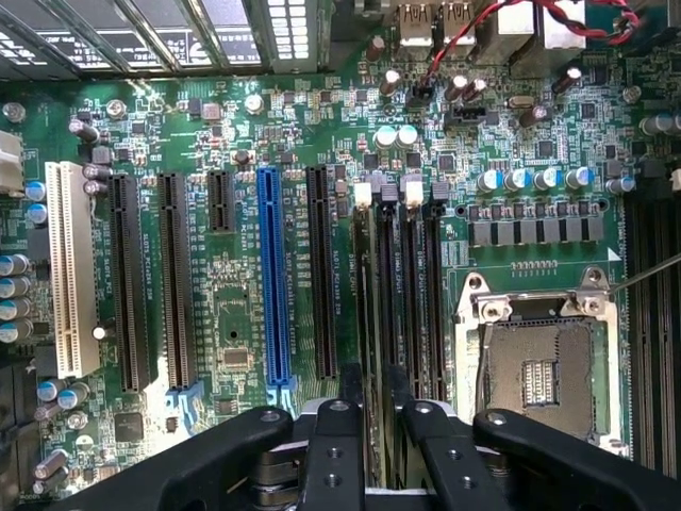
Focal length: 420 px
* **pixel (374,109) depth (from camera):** 7 inches.
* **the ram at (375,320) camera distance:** 7 inches.
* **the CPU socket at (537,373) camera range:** 7 inches.
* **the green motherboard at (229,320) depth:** 7 inches.
